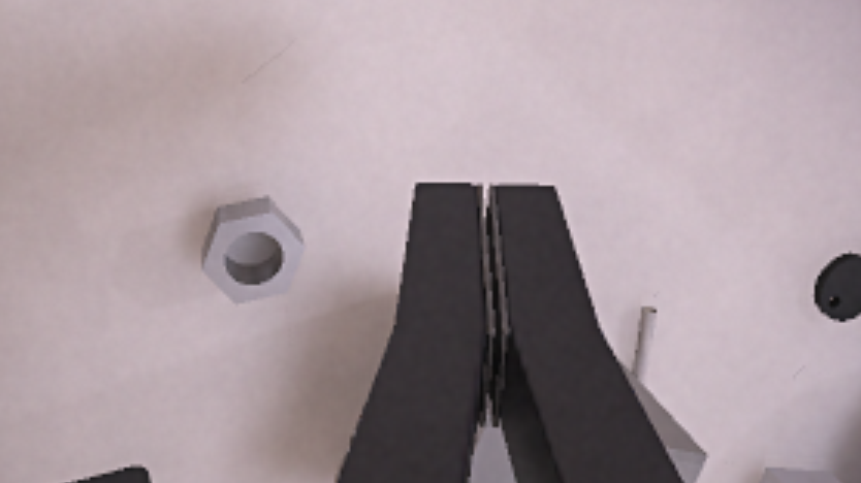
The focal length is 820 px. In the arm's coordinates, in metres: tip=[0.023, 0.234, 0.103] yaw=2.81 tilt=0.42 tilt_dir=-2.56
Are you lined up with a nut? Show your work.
Nut: pixel (264, 270)
Spot straight below the gripper: (382, 115)
Gap right in the picture ~ -0.028 m
Gap up in the picture ~ -0.033 m
Picture right, in the arm's axes = (cos(yaw), sin(yaw)) = (cos(2.81), sin(2.81)) = (-0.946, 0.326)
Picture up, in the arm's axes = (-sin(yaw), cos(yaw)) = (-0.326, -0.946)
Move = gap right * picture right + gap up * picture up = -0.028 * (-0.946, 0.326) + (-0.033) * (-0.326, -0.946) = (0.037, 0.022) m
Goal = tip + move = (0.023, 0.234) + (0.037, 0.022) = (0.060, 0.256) m
Distance to move = sqrt(0.037**2 + 0.022**2) = 0.043 m
Lined up (within 0.02 m)? 0.043 >= 0.02, so no
